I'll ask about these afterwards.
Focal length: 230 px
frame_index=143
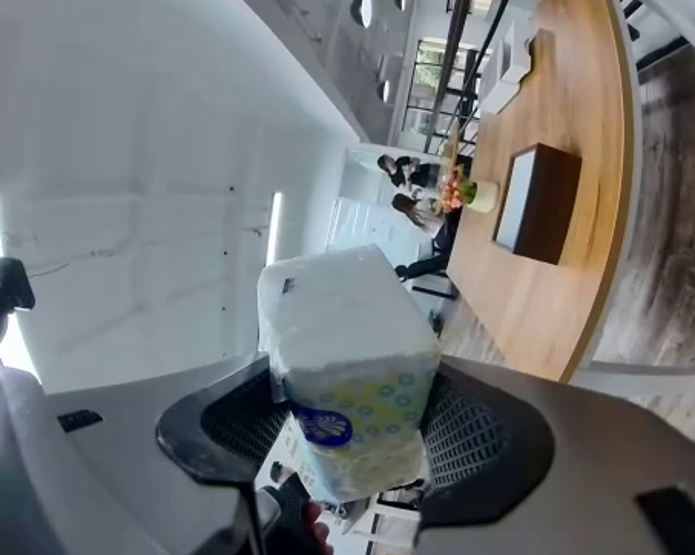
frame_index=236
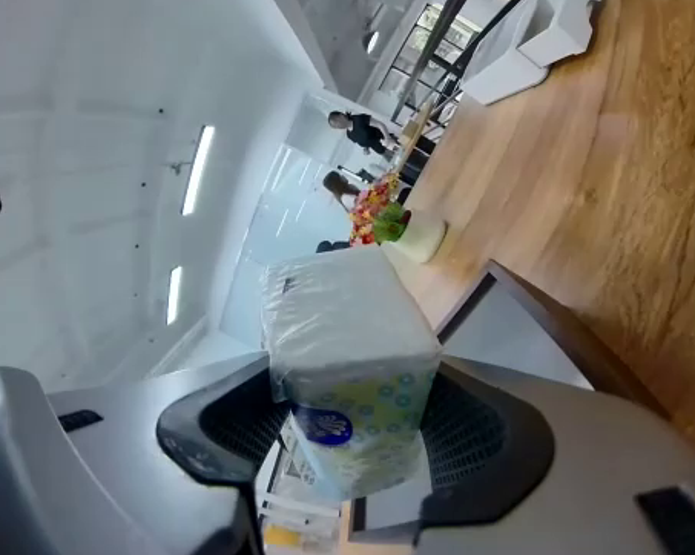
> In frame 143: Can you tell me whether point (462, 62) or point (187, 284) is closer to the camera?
point (187, 284)
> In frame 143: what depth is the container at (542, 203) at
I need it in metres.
0.30
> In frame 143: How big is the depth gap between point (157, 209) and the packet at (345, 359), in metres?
2.15
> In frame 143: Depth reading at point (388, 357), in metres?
0.08
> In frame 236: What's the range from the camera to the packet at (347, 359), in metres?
0.07
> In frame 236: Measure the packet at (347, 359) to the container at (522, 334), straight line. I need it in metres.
0.09
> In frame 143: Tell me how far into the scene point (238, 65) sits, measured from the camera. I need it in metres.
1.49
